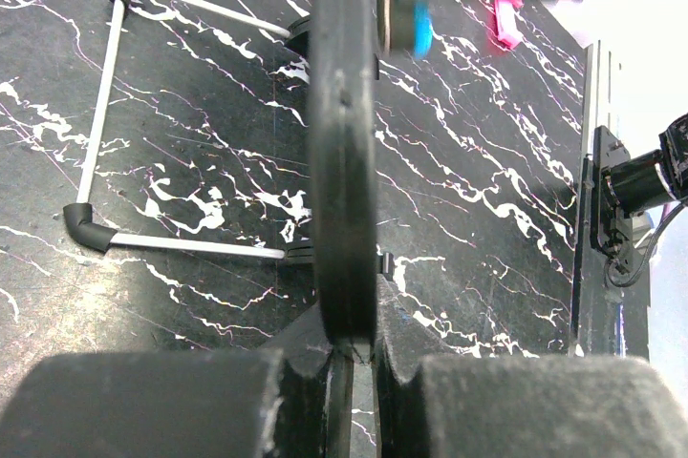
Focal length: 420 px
how far ahead of the gripper tips is the blue eraser at [421, 31] along its axis
Answer in centimeters. Number only.
15.1
In the left-right direction, how far is the blue eraser at [421, 31] from the fingers (centimeters)?
right 3.1
